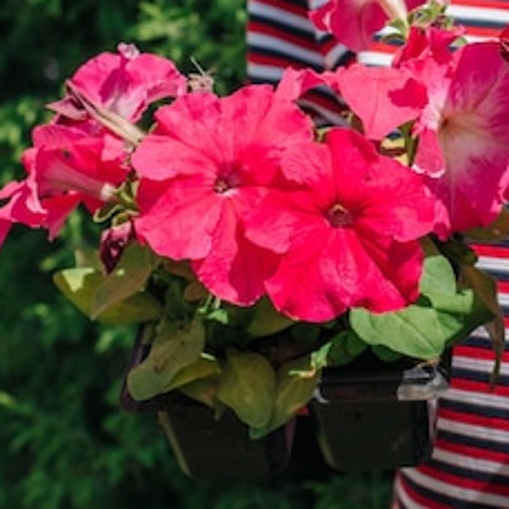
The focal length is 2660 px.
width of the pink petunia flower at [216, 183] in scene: 7.1 centimetres
